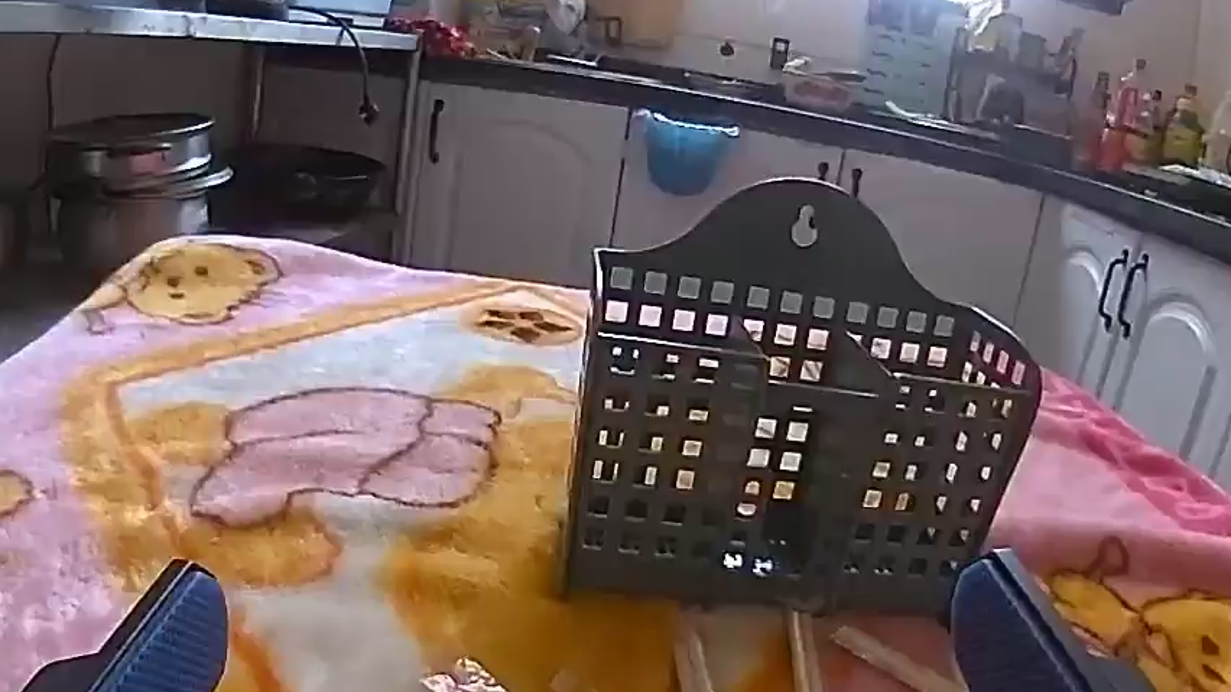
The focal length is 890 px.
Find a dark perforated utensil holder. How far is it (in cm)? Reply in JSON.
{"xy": [806, 432], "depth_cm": 33.3}
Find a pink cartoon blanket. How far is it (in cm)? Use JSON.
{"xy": [341, 432], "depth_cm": 43.9}
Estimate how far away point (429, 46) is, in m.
1.653
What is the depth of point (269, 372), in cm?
49.8
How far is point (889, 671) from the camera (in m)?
0.301
